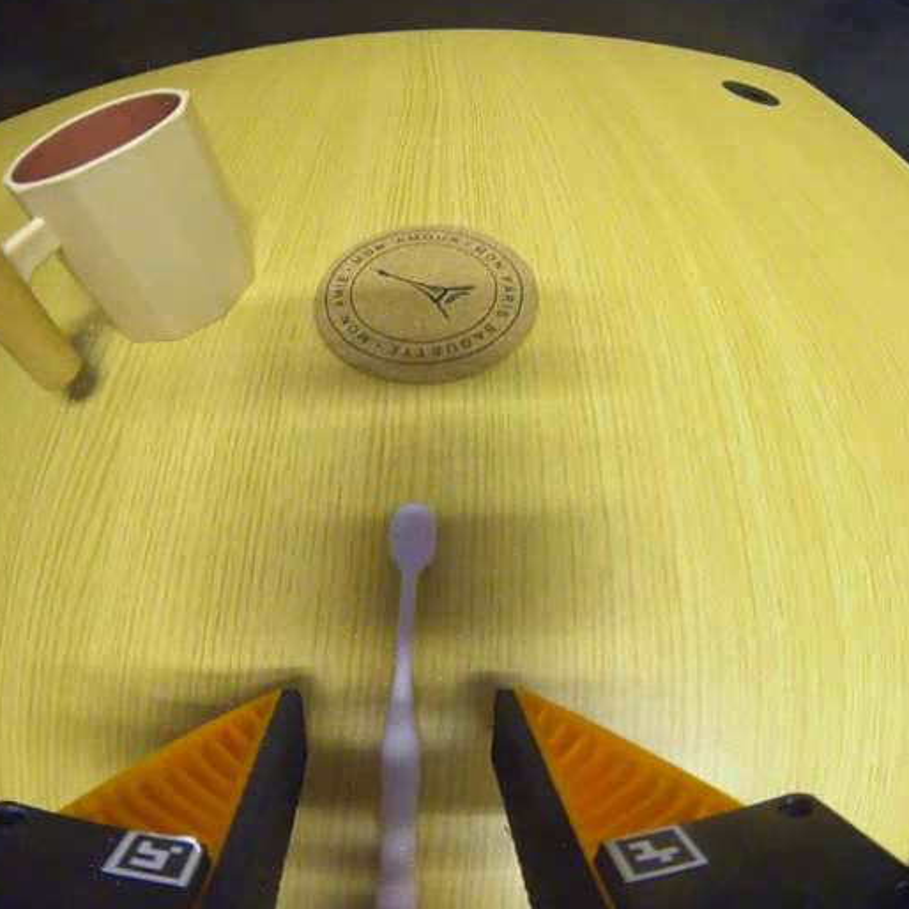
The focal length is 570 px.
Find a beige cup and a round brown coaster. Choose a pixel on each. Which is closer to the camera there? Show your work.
Beige cup: at (115, 183), depth ≈ 16.2 cm
Round brown coaster: at (430, 289), depth ≈ 24.0 cm
Compare the depths: 16.2 < 24.0
Closer to the camera: beige cup
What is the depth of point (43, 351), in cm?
19.3
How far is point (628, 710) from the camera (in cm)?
14.3
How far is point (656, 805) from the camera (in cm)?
7.9
